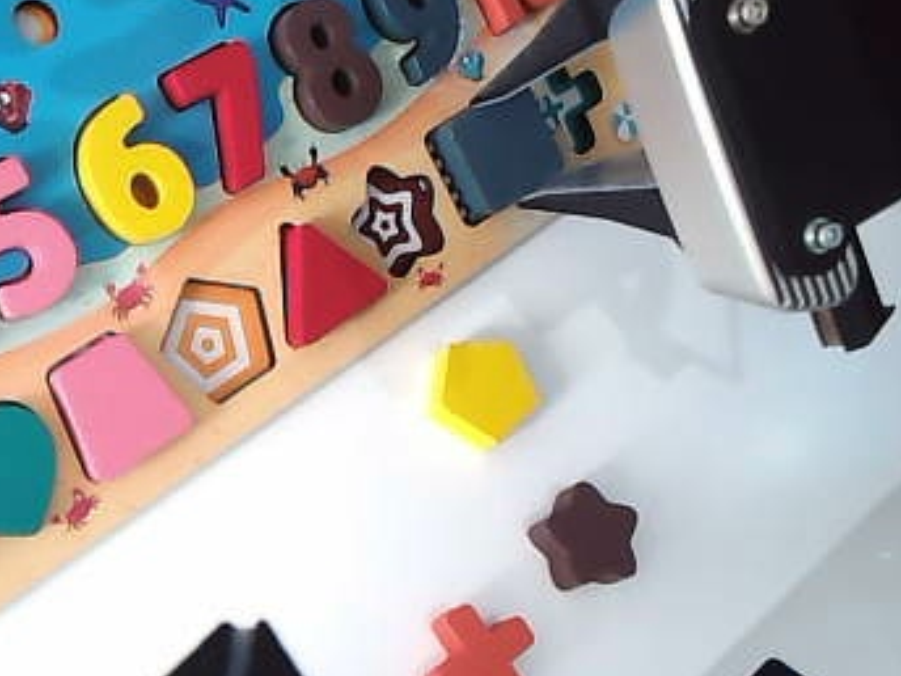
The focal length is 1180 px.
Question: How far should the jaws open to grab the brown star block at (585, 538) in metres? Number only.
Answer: 0.034

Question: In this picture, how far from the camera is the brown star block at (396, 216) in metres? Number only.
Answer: 0.380

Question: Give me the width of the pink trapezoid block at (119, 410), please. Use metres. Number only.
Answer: 0.030

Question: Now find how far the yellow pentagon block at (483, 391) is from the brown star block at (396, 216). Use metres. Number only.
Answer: 0.063

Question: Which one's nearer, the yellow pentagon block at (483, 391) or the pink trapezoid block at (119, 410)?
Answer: pink trapezoid block

